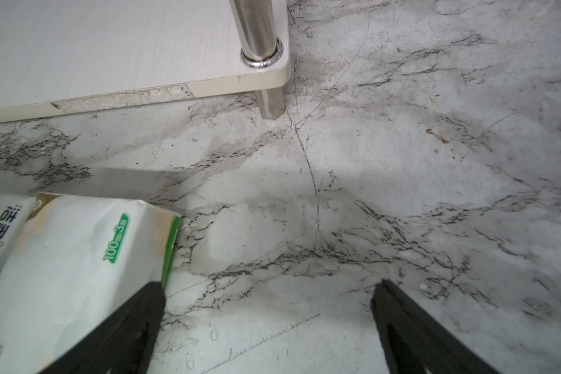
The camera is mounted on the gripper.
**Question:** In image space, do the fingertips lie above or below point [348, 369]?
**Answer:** above

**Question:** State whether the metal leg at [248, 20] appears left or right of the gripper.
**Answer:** left

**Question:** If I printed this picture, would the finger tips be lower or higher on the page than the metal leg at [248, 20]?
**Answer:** lower

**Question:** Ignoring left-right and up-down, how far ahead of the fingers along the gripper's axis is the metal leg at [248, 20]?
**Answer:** ~4 inches

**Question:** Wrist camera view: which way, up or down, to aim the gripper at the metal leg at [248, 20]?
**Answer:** up

